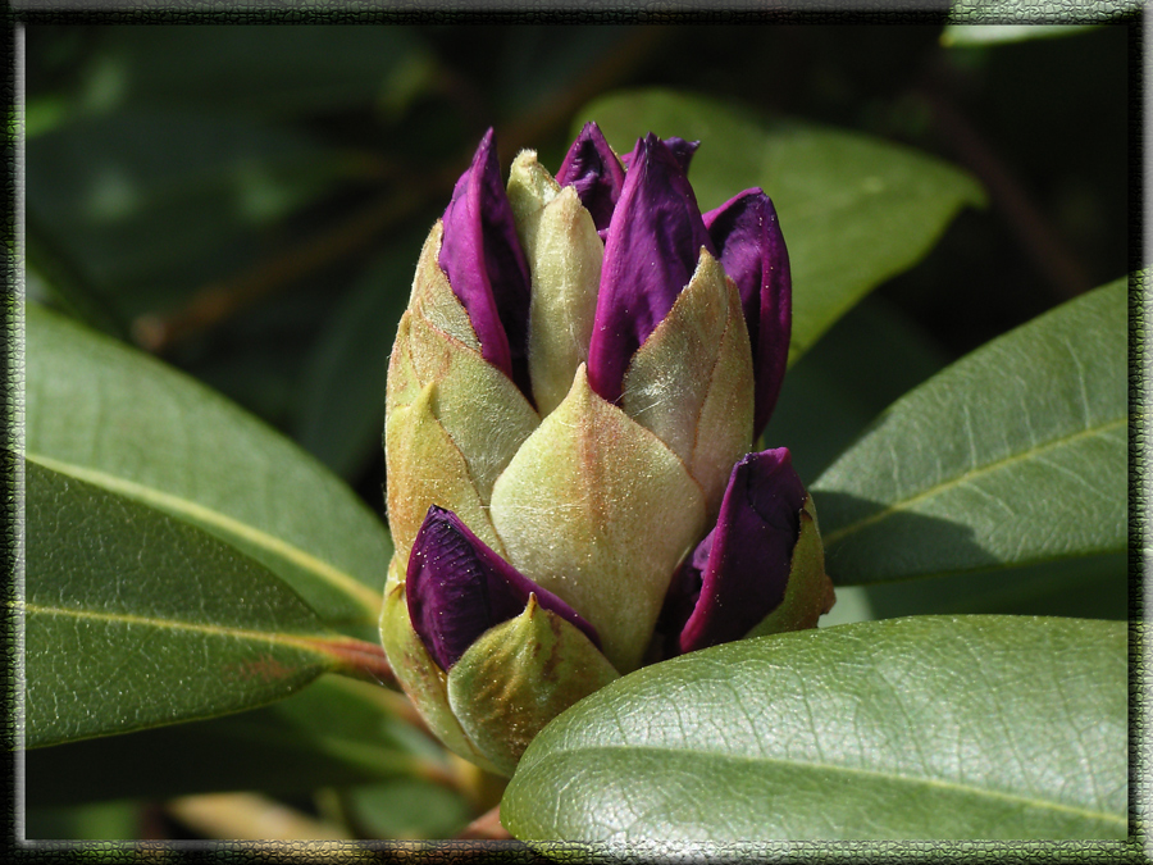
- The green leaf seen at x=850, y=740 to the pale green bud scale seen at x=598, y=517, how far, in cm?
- 2.7 cm
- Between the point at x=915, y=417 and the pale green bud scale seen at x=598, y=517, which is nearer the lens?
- the pale green bud scale seen at x=598, y=517
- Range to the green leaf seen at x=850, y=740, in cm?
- 12.4 cm
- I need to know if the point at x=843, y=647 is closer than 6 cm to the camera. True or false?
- false
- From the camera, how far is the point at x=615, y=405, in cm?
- 13.3 cm
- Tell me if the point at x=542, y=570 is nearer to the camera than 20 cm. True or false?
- true
